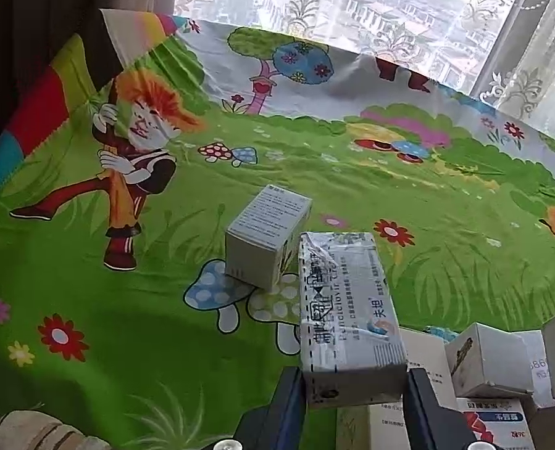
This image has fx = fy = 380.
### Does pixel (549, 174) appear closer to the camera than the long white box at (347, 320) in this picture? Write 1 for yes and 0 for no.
0

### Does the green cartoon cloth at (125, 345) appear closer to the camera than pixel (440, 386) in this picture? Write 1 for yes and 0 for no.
0

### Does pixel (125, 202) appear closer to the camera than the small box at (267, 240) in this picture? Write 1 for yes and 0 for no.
0

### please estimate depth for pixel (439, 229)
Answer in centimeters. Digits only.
36.8

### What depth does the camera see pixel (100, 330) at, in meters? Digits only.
0.222

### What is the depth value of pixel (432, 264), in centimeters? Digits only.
32.5

